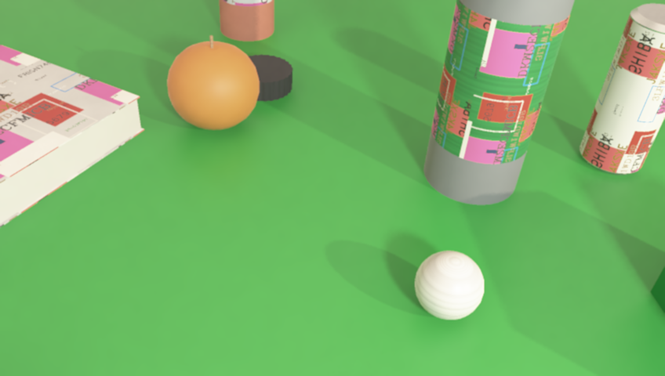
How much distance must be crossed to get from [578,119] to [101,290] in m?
0.455

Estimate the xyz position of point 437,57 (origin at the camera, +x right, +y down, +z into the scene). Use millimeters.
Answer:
(116, -143, 692)

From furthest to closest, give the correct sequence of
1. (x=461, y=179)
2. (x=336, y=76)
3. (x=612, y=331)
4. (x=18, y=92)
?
1. (x=336, y=76)
2. (x=18, y=92)
3. (x=461, y=179)
4. (x=612, y=331)

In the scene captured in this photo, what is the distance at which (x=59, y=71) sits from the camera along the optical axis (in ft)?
1.795

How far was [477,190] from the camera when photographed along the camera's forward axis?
487 mm

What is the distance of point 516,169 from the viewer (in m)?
0.487

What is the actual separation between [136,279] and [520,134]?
287 mm

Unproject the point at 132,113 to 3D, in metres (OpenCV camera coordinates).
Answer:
(-0.167, -0.062, 0.528)

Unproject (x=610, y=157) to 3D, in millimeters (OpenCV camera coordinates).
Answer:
(232, -26, 528)

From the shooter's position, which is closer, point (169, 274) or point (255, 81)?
point (169, 274)

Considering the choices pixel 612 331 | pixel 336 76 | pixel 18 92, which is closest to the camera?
pixel 612 331

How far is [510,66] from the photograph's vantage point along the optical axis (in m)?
0.421

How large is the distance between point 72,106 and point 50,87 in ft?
0.125

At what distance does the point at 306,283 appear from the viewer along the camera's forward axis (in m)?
0.419

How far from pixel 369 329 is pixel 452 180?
152 millimetres

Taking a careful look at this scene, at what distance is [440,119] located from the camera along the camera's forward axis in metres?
0.478

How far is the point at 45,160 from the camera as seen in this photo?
0.460 m

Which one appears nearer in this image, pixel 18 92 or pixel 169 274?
pixel 169 274

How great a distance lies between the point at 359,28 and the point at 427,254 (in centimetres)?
37.4

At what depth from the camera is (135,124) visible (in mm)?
535

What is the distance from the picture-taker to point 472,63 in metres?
0.430

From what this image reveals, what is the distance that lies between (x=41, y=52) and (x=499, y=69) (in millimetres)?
466

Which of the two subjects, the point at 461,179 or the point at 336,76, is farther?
the point at 336,76
